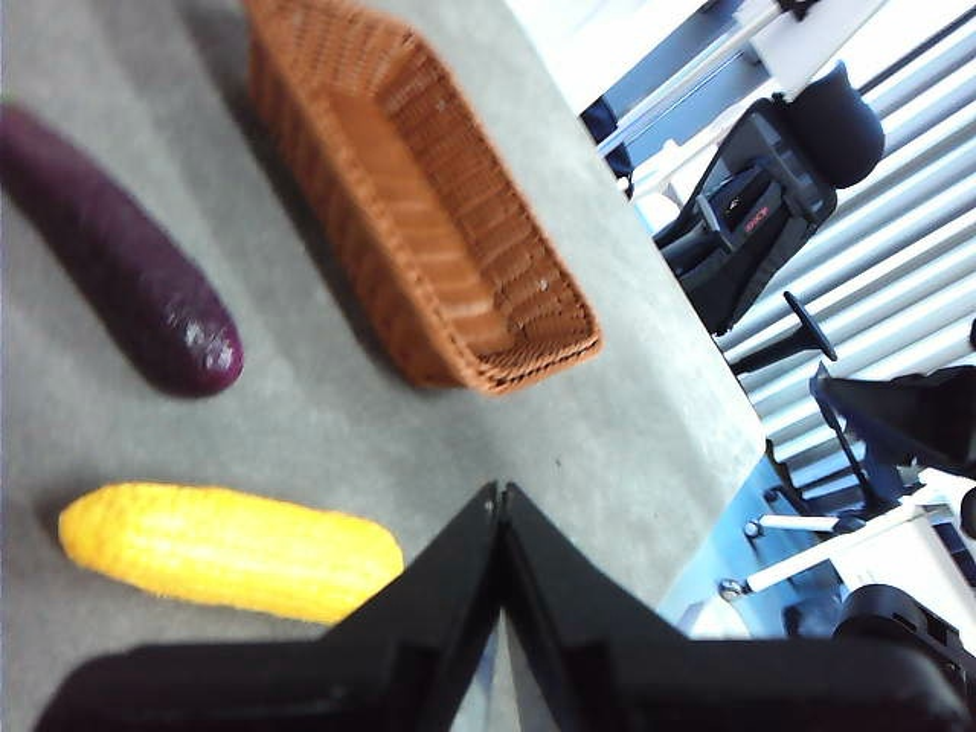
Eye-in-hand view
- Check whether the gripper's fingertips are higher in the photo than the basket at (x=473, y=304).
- No.
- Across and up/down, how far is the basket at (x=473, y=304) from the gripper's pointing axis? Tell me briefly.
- It's 1.9 centimetres to the left and 6.3 centimetres down.
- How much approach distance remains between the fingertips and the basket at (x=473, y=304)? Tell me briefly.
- 37.9 centimetres or so.
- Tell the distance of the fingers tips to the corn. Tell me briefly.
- Looks like 15.2 centimetres.
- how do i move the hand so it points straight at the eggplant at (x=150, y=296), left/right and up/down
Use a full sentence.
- The offset is 13.9 centimetres to the left and 0.1 centimetres up.
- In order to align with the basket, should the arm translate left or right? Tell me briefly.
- The answer is left.
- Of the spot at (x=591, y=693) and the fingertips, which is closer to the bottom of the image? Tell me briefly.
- The spot at (x=591, y=693) is nearer the bottom of the image than the fingertips.
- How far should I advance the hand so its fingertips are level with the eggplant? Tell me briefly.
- The eggplant is 15.5 centimetres ahead.
